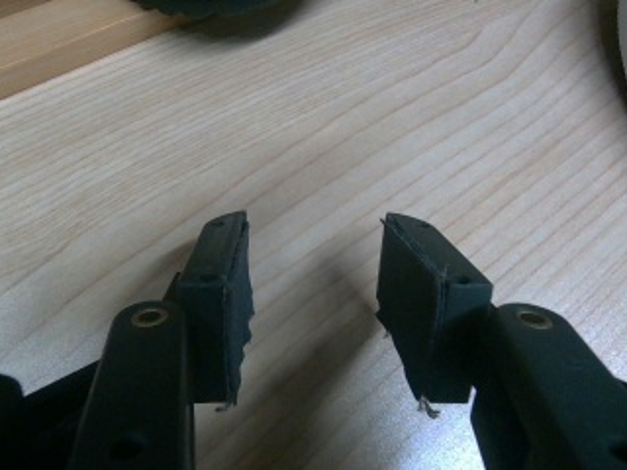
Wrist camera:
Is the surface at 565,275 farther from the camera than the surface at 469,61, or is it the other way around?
The surface at 469,61.

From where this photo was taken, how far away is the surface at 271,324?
4.3 inches.

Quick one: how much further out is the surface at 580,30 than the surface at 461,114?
1.1 inches.

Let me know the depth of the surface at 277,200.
4.9 inches.

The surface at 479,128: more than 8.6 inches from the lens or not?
No.

